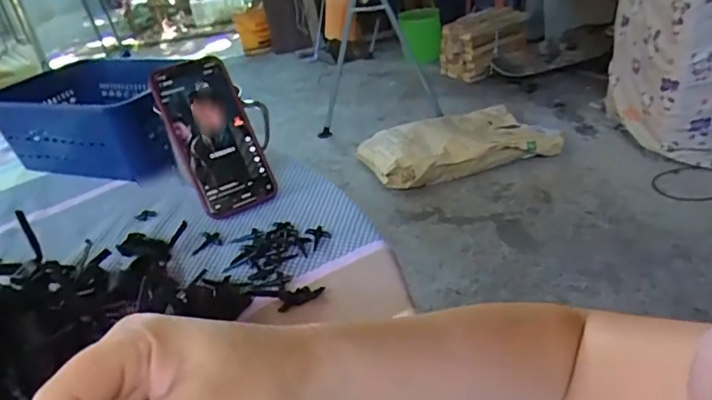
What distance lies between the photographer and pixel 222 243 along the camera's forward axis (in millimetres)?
493

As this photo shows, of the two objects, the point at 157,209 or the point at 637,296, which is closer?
the point at 157,209

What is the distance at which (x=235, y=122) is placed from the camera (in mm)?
556

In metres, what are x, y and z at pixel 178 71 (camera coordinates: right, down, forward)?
(-0.180, -0.130, 0.540)

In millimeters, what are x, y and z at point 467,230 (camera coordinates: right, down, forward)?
(393, 109, 1878)

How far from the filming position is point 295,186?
1.833ft

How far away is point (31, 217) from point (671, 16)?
2156 mm

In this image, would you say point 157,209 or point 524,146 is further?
point 524,146

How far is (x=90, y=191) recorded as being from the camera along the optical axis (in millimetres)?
621

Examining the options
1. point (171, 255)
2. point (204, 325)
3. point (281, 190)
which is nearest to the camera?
point (204, 325)

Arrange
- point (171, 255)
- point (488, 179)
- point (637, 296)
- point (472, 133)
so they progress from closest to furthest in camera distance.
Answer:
point (171, 255) → point (637, 296) → point (488, 179) → point (472, 133)

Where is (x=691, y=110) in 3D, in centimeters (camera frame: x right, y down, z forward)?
(130.7, -35.1, 208.0)

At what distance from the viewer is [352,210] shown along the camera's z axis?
0.521 m

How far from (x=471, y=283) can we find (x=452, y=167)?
0.649 m

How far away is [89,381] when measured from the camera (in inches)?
6.95

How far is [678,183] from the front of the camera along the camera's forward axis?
203.3 centimetres

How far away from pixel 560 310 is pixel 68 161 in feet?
1.966

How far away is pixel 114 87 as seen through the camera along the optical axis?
80.0 cm

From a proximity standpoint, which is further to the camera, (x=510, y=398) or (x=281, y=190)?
(x=281, y=190)

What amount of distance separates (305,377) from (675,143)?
7.646 feet

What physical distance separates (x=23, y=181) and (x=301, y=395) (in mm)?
603

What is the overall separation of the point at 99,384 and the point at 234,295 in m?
0.219

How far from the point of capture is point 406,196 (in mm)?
2179
